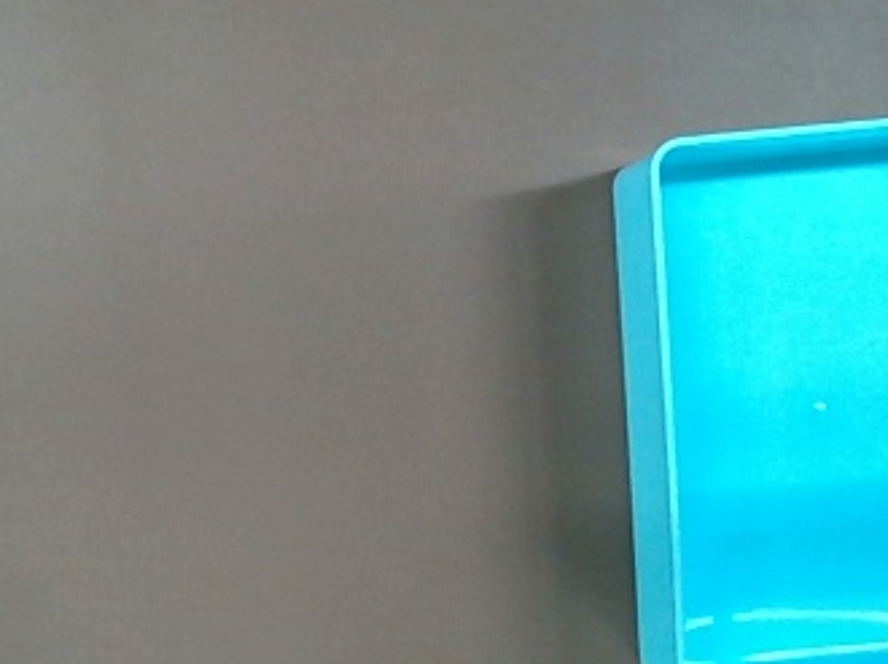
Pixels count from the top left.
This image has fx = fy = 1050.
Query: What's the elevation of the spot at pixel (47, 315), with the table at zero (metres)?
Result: 0.000 m
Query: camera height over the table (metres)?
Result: 0.593 m
